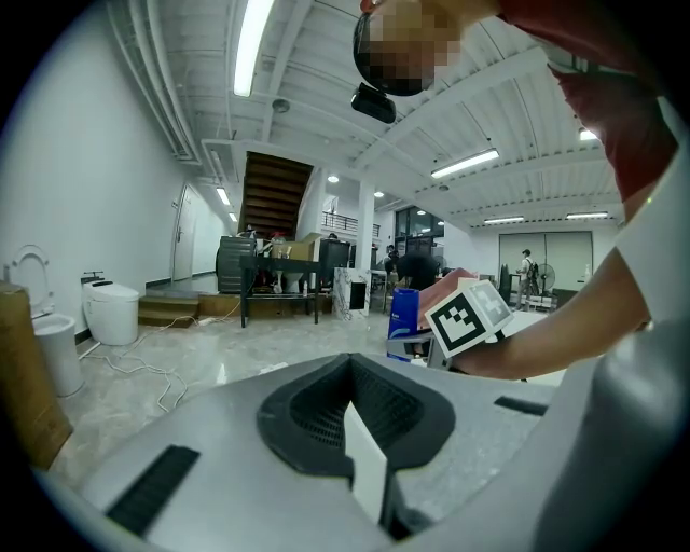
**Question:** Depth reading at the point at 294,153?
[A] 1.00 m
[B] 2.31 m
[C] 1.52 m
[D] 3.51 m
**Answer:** B

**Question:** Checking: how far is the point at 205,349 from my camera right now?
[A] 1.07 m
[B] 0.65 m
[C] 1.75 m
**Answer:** A

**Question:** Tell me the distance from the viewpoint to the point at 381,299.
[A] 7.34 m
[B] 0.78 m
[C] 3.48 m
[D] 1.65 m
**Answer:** C

